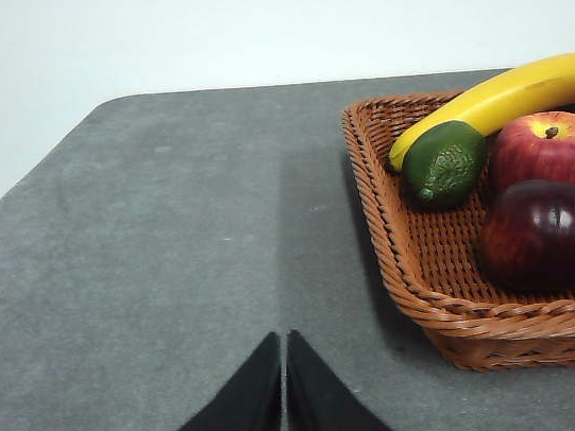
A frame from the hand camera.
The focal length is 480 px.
The actual distance between the spot at (x=222, y=361) and the spot at (x=52, y=382) is close to 9.3 centimeters.
The 3D distance between the spot at (x=297, y=285) and the spot at (x=341, y=148) comes to 22.5 centimeters.
Looking through the camera, the spot at (x=341, y=148) is about 50.6 centimeters away.
The camera depth at the spot at (x=52, y=382) is 26.3 centimeters.
Seen from the camera, the spot at (x=457, y=259) lies at a depth of 31.6 centimeters.
The direct distance between the spot at (x=407, y=106) and the spot at (x=457, y=259) works out to 18.3 centimeters.
The distance between the lens and the spot at (x=297, y=285) is 32.0 centimeters.
Of the spot at (x=222, y=361) and the spot at (x=407, y=106), the more remote from the camera is the spot at (x=407, y=106).
